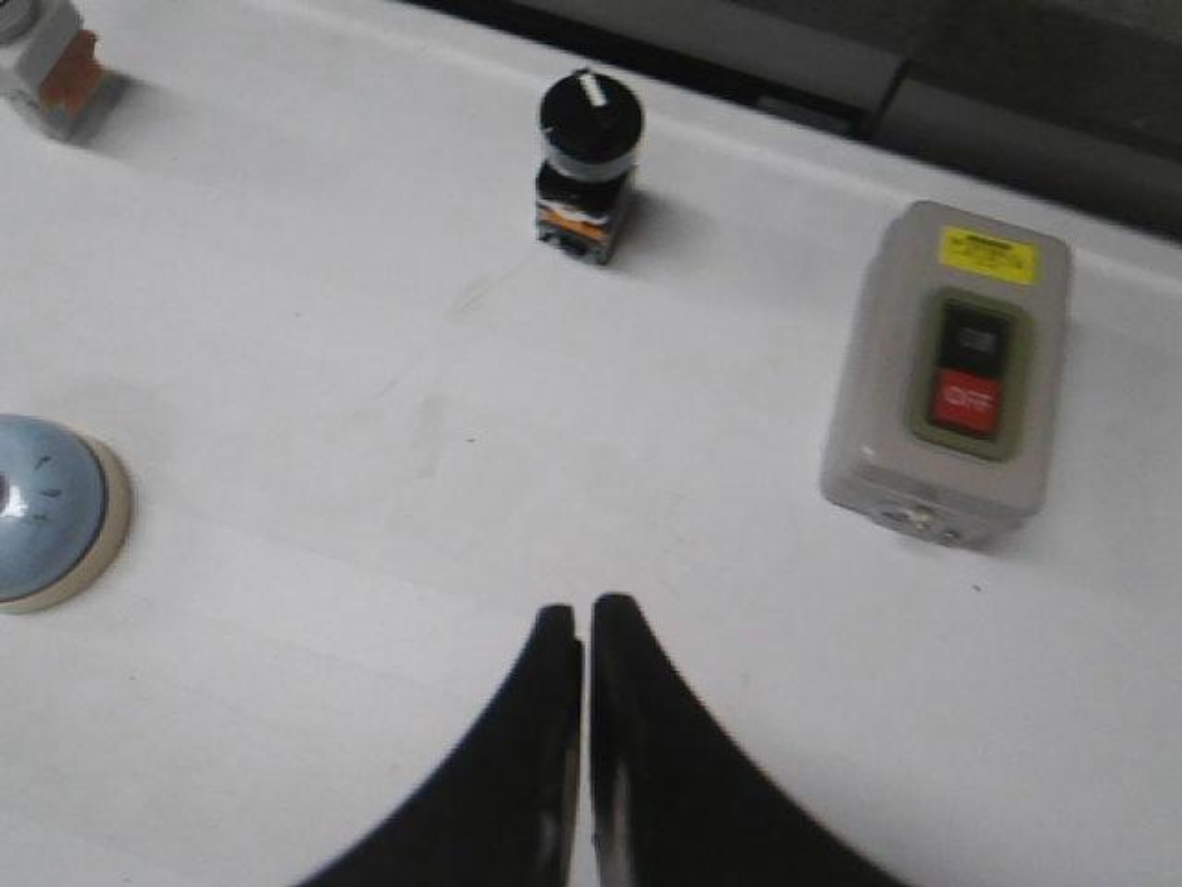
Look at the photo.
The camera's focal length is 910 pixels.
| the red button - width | 2 centimeters |
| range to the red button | 28 centimeters |
